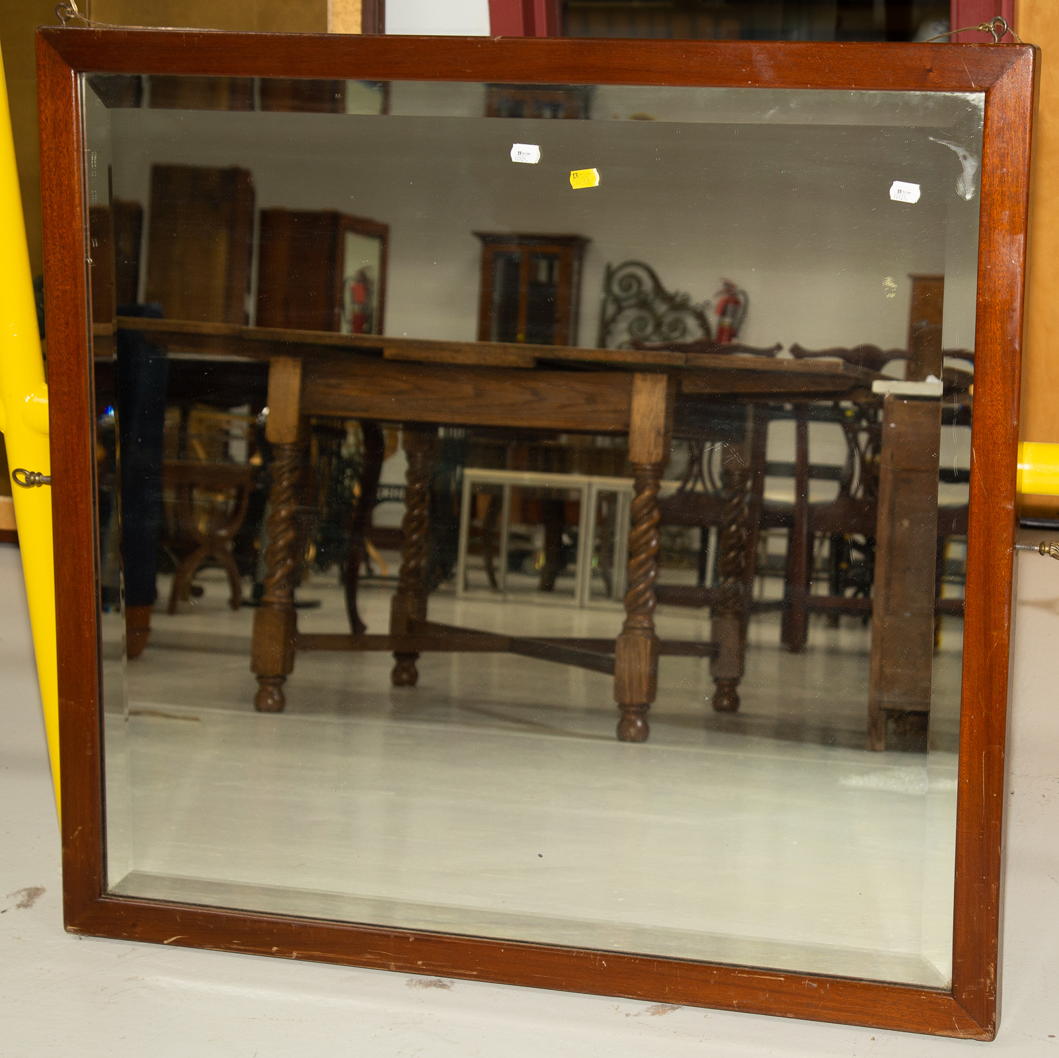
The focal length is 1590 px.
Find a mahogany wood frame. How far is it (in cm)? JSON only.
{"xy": [986, 503], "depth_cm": 117.8}
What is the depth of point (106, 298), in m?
1.280
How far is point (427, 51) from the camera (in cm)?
122.2
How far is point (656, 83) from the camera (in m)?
1.205
